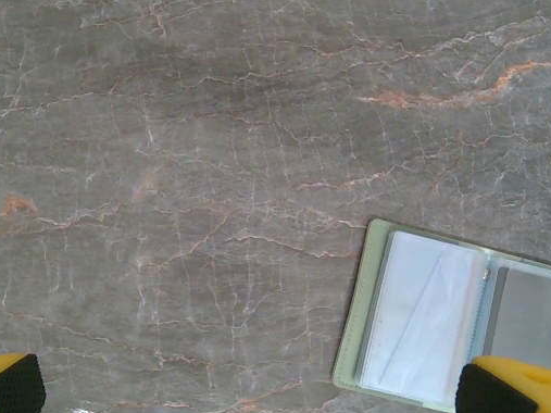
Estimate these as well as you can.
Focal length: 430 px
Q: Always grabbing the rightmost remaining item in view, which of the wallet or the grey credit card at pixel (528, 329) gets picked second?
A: the wallet
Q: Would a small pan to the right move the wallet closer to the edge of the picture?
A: no
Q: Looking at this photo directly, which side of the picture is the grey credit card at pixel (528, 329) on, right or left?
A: right
